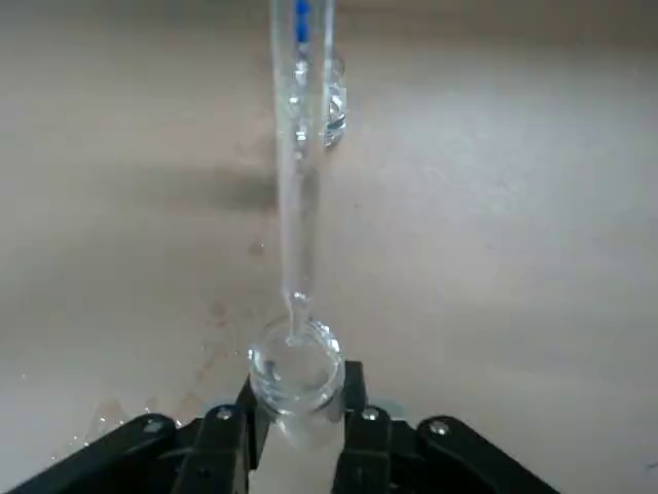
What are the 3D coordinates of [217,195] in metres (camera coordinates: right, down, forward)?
(-0.095, -0.049, 0.336)

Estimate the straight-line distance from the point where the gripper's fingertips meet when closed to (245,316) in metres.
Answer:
0.146

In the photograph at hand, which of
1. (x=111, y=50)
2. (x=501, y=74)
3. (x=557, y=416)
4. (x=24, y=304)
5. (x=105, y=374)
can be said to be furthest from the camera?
(x=111, y=50)

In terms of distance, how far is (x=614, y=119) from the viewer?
0.352 m

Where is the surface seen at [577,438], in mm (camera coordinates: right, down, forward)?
(156, 118, 249)

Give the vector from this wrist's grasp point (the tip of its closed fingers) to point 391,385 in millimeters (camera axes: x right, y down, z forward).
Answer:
(49, 38, 111)

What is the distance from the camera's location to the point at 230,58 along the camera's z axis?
40.3 cm

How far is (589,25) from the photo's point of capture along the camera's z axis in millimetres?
403

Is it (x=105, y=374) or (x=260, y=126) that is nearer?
(x=105, y=374)

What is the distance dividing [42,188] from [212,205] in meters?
0.155

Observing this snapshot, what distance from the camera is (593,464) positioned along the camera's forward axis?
9.57 inches

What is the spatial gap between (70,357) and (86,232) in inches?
4.03

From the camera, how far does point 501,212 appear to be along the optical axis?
0.318m

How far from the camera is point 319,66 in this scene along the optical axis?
323mm

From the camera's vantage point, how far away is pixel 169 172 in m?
0.347

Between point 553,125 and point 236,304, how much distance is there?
313 millimetres

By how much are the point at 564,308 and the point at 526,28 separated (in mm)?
297

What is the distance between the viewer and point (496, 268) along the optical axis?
0.299 metres

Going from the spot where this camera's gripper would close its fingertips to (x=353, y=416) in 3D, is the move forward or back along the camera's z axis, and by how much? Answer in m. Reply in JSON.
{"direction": "back", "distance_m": 0.046}

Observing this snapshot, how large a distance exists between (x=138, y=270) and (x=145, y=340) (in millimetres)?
57

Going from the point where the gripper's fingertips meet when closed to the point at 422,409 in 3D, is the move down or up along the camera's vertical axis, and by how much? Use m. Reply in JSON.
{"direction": "down", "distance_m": 0.052}

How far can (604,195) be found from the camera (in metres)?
0.321

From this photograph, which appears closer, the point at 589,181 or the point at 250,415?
the point at 250,415

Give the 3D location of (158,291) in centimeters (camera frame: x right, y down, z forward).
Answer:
(-13.0, 3.0, 30.2)

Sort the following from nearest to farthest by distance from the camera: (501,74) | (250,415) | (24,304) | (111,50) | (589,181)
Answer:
(250,415)
(24,304)
(589,181)
(501,74)
(111,50)

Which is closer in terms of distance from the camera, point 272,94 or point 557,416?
point 557,416

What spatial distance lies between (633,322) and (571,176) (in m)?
0.125
